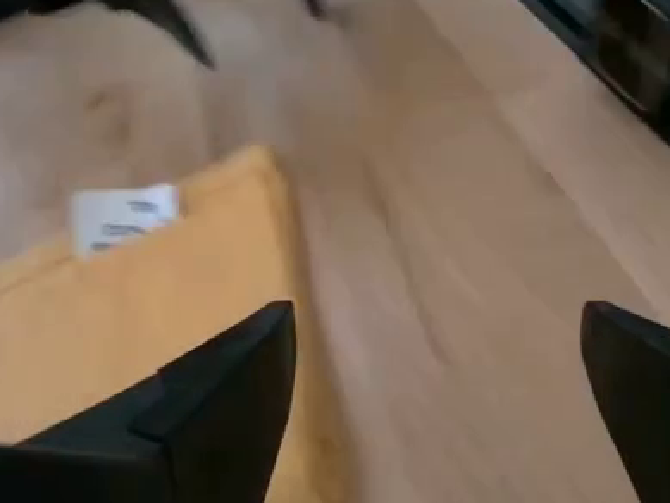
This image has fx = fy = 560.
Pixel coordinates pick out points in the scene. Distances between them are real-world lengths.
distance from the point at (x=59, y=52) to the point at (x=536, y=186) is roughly 44.0 centimeters
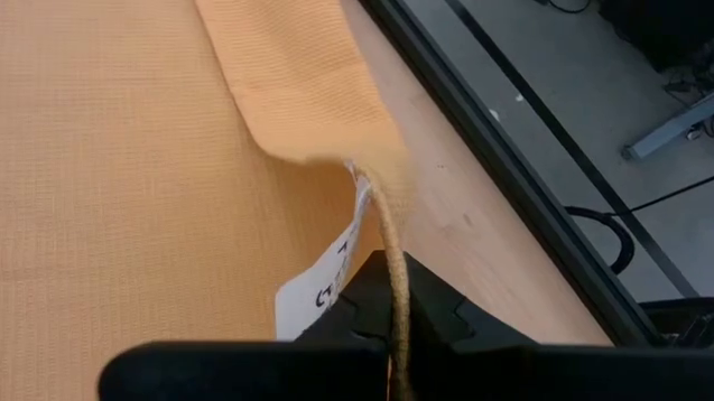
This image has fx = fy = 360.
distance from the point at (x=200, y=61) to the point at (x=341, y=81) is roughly 9.1 centimeters
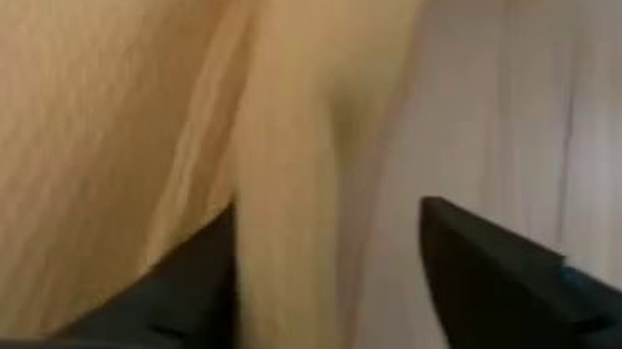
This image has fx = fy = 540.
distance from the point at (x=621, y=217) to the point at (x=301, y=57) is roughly 11.6 centimeters
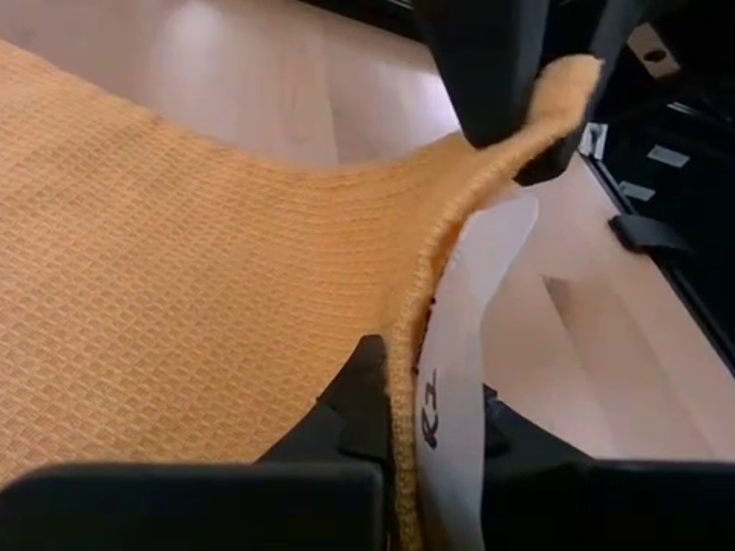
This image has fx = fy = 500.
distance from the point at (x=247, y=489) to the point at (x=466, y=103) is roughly 9.5 centimeters
